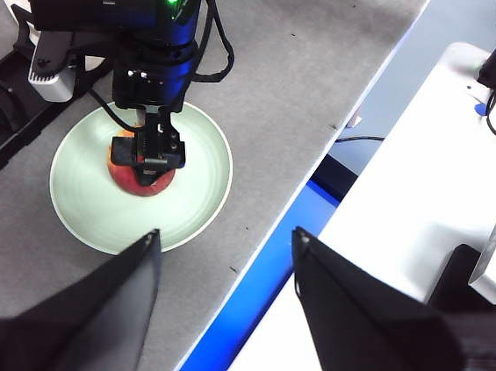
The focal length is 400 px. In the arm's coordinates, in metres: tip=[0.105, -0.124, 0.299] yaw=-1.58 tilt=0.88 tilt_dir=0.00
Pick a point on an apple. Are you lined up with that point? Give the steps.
Apple: at (124, 175)
Spot straight below the gripper: (231, 347)
Gap right in the picture ≈ -0.106 m
Gap up in the picture ≈ 0.150 m
Picture right, in the arm's axes = (cos(yaw), sin(yaw)) = (cos(-1.58), sin(-1.58)) = (-0.009, -1.000)
Picture up, in the arm's axes = (-sin(yaw), cos(yaw)) = (1.000, -0.009)
Move = gap right × picture right + gap up × picture up = -0.106 × (-0.009, -1.000) + 0.150 × (1.000, -0.009) = (0.151, 0.105) m
Target = tip + move = (0.105, -0.124) + (0.151, 0.105) = (0.256, -0.019) m
Distance to move = √(0.151² + 0.105²) = 0.184 m
Lined up (within 0.02 m)? 0.184 ≥ 0.02, so no
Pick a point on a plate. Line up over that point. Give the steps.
Plate: at (108, 217)
Spot straight below the gripper: (231, 347)
Gap right in the picture ≈ -0.134 m
Gap up in the picture ≈ 0.128 m
Picture right, in the arm's axes = (cos(yaw), sin(yaw)) = (cos(-1.58), sin(-1.58)) = (-0.009, -1.000)
Picture up, in the arm's axes = (-sin(yaw), cos(yaw)) = (1.000, -0.009)
Move = gap right × picture right + gap up × picture up = -0.134 × (-0.009, -1.000) + 0.128 × (1.000, -0.009) = (0.129, 0.133) m
Target = tip + move = (0.105, -0.124) + (0.129, 0.133) = (0.234, 0.009) m
Distance to move = √(0.129² + 0.133²) = 0.185 m
Lined up before moving (within 0.02 m)? 0.185 ≥ 0.02, so no
